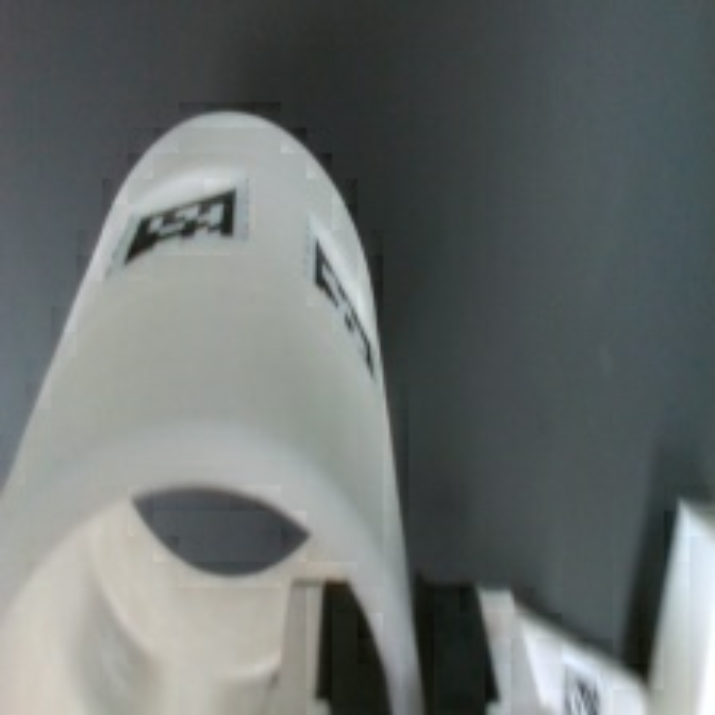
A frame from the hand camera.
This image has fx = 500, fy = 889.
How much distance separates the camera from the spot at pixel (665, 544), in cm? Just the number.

23.1

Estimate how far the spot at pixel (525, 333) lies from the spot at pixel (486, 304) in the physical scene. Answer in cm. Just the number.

1.8

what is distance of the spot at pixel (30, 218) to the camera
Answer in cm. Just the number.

17.9

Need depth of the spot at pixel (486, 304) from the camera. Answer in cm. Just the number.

20.5

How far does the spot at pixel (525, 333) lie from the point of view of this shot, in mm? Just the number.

208

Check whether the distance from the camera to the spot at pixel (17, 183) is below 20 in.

yes

